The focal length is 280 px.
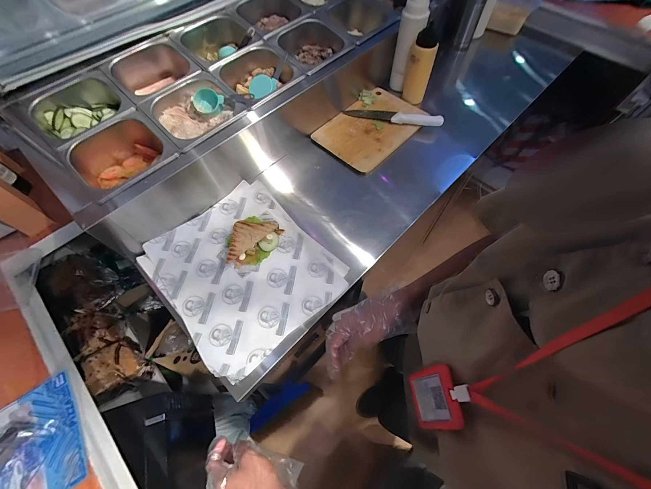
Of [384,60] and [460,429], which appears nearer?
[460,429]

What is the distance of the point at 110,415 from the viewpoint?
54.0 cm

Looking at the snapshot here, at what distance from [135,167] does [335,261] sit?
48.2 cm

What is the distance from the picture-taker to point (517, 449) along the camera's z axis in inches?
9.56

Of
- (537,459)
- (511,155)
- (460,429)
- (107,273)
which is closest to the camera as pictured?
(537,459)

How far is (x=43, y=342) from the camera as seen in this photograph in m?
0.49

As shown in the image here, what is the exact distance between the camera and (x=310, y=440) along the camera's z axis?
3.725ft

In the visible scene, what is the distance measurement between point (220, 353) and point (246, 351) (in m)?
0.05

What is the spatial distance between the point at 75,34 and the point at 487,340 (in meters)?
0.99

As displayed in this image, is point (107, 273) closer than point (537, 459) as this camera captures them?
No

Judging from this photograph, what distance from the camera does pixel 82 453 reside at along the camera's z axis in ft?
1.29

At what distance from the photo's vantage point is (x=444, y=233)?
1.57 meters

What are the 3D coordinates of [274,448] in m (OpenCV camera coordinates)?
(-0.201, 0.801, 1.105)

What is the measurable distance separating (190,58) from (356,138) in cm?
44.2

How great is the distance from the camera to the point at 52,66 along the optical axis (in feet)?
2.03

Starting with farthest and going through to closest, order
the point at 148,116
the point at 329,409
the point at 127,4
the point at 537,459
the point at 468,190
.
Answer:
the point at 468,190, the point at 329,409, the point at 127,4, the point at 148,116, the point at 537,459

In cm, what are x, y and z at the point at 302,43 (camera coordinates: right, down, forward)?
(-6.4, -56.3, 79.0)

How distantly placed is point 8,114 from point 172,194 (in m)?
0.35

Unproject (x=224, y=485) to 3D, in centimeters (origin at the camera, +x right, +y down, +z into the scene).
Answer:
(-14.0, 33.4, 39.0)

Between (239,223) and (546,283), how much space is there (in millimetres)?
520

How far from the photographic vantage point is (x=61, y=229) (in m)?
0.59

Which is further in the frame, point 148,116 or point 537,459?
point 148,116

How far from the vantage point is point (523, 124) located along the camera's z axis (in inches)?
54.28
